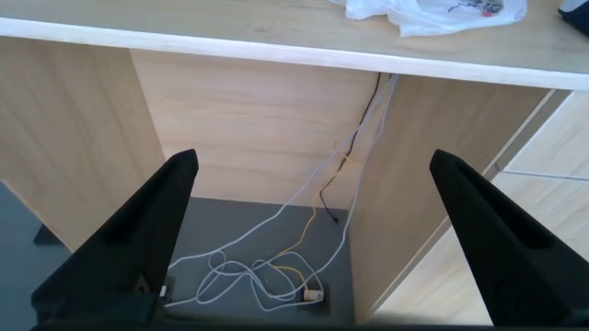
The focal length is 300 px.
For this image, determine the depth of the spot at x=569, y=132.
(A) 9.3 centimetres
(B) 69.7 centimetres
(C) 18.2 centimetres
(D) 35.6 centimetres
(D)
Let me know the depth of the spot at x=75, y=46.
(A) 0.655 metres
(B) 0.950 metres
(A)
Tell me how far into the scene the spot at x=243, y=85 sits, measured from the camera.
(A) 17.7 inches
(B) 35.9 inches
(B)
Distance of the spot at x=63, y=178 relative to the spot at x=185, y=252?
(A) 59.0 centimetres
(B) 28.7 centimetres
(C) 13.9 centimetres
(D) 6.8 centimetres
(A)
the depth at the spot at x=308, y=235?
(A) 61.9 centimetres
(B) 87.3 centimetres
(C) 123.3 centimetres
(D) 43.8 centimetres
(C)
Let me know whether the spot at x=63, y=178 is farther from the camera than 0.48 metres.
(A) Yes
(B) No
(A)
